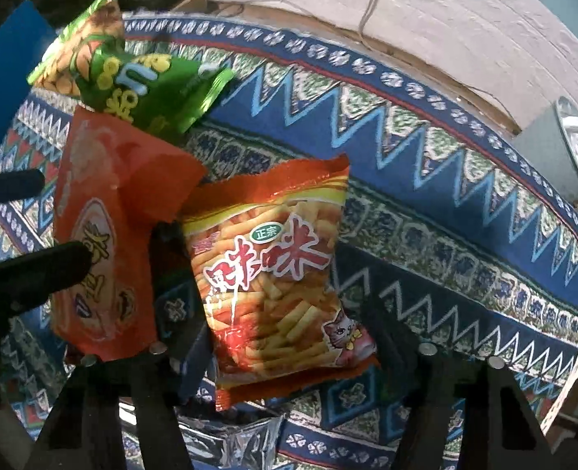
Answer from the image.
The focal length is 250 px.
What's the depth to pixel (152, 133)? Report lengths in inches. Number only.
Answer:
4.7
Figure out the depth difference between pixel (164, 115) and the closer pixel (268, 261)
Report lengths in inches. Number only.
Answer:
1.2
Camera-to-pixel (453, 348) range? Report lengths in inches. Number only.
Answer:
4.3
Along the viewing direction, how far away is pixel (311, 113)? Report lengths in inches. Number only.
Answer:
4.8
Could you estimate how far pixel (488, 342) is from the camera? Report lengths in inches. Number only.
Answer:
4.1
